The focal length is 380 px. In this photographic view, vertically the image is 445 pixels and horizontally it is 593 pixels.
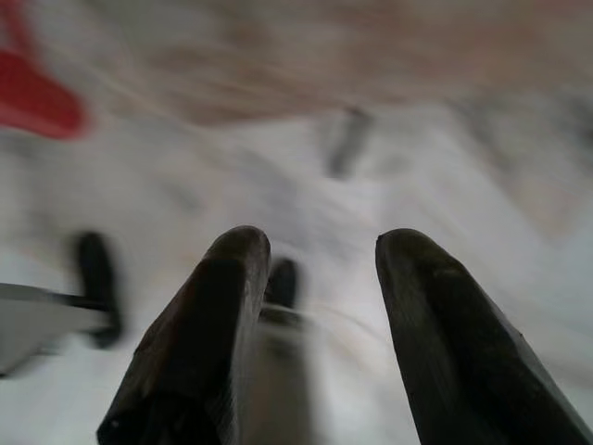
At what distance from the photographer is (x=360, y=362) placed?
0.63m

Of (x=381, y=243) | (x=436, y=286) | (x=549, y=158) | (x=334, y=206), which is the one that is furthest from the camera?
(x=549, y=158)

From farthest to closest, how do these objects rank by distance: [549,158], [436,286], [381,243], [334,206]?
[549,158], [334,206], [381,243], [436,286]

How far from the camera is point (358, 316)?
0.63m

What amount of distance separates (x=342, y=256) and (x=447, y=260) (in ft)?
1.82

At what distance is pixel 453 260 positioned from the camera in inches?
3.02

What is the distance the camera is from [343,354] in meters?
0.63

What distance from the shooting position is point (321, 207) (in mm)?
622

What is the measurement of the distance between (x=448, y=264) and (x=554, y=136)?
887 mm

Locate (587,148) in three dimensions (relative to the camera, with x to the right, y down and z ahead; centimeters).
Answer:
(61.9, -14.7, 78.2)

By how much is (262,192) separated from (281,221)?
57 millimetres

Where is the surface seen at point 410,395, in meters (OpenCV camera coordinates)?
(0.024, 0.037, 0.076)

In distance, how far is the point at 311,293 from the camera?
2.049 ft

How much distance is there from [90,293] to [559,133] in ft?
3.13

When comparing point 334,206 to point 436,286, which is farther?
point 334,206

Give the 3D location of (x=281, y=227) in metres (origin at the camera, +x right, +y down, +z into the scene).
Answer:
(-0.024, 0.016, 0.621)

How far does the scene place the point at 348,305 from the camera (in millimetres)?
628

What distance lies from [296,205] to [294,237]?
0.05m

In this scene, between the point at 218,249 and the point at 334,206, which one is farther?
the point at 334,206

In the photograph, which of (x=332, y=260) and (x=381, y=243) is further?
(x=332, y=260)

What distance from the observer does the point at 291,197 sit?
2.030 feet

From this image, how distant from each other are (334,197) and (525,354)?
564 mm

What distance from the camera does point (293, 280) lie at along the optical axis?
0.62 meters
